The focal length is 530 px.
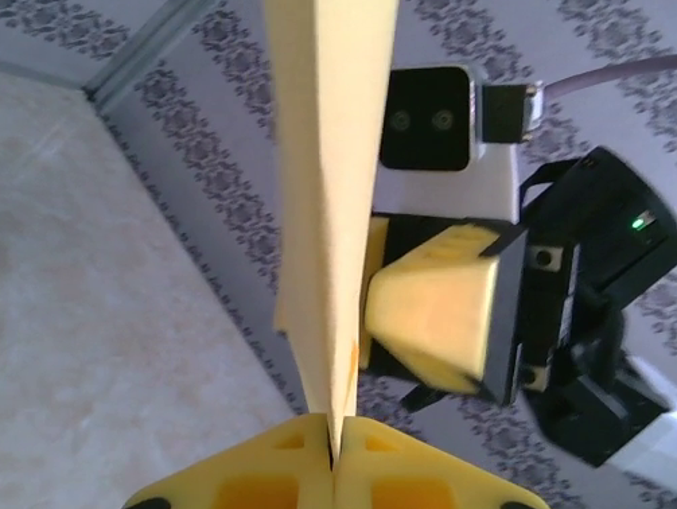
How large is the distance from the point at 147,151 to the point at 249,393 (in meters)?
0.432

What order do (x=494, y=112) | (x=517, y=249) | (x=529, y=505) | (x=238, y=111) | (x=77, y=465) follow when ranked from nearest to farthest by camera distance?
(x=529, y=505)
(x=517, y=249)
(x=494, y=112)
(x=77, y=465)
(x=238, y=111)

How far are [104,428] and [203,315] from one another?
243 millimetres

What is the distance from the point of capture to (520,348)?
0.205 m

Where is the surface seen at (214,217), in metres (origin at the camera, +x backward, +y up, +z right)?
(-0.820, 0.058, -0.192)

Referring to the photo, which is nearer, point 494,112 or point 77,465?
point 494,112

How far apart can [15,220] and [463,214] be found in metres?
0.473

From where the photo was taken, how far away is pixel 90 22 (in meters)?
0.720

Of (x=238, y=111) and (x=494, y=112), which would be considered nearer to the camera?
(x=494, y=112)

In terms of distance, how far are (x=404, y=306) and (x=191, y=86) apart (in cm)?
76.3

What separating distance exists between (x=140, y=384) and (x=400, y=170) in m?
0.404

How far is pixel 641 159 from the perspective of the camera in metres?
0.638

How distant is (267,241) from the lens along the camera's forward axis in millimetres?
800

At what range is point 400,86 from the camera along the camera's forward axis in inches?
8.43

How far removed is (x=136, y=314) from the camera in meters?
0.576

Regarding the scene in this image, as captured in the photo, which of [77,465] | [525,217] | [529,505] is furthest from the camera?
[77,465]

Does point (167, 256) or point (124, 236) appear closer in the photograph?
point (124, 236)

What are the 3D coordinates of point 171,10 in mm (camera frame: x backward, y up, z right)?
(-784, 367, -251)

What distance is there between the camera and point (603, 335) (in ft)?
0.903

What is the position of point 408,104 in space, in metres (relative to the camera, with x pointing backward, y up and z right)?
(-0.215, 0.061, 0.028)

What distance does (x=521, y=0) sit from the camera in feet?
2.173

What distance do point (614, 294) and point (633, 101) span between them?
0.466m

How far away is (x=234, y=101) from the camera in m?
0.797
